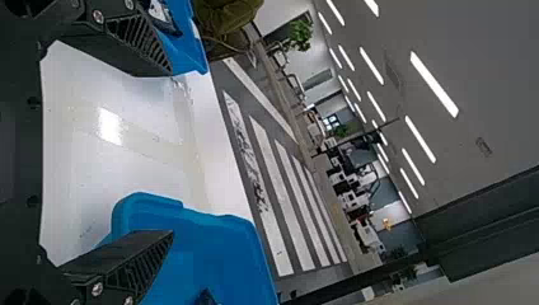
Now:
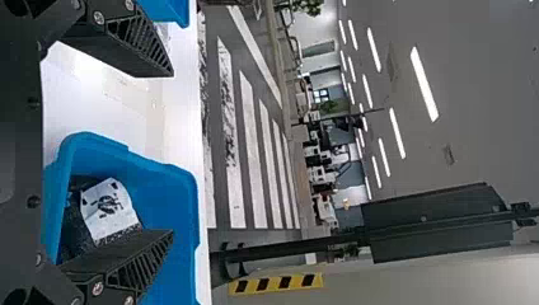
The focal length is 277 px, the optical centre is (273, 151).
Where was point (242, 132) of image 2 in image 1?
[266, 175]
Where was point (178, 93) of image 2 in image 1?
[209, 141]
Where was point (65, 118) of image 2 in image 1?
[108, 187]
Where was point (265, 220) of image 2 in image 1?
[310, 260]
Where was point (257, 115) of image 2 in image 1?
[276, 154]
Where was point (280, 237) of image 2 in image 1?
[330, 275]
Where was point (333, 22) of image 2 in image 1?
[324, 51]
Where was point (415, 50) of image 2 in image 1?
[413, 54]
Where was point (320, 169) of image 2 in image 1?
[351, 194]
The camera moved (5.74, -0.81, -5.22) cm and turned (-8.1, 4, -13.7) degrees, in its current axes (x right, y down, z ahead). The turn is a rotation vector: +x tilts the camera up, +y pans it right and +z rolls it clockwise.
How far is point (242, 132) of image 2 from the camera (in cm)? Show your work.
Match in image 1: (266, 175)
Lens distortion: small
Without the rotation = (266, 175) rotated by (8.1, -4, 13.7) degrees = (246, 131)
Shift in x = 246 − 242 = 4 px, too small to triangulate
Depth ≈ 351.1 cm
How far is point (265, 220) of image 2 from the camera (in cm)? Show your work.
Match in image 1: (310, 260)
Lens distortion: small
Without the rotation = (310, 260) rotated by (8.1, -4, 13.7) degrees = (268, 220)
Shift in x = 268 − 265 = 3 px, too small to triangulate
Depth ≈ 381.7 cm
